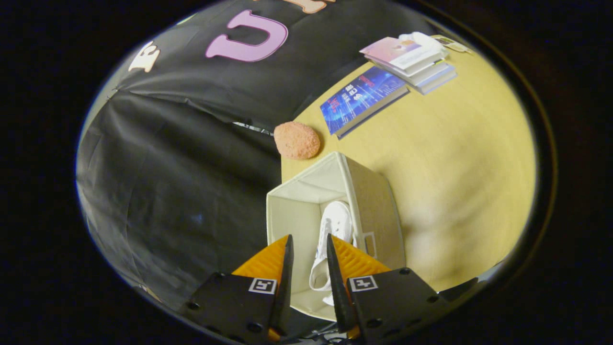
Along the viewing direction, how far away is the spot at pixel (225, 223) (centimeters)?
51.0 centimeters
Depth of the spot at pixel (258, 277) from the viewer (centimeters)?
7.5 centimeters
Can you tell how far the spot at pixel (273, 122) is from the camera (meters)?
0.791 meters
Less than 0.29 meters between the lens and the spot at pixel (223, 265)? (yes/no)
no
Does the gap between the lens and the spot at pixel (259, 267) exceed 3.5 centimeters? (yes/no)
yes
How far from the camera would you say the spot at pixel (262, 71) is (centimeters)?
53.0 centimeters
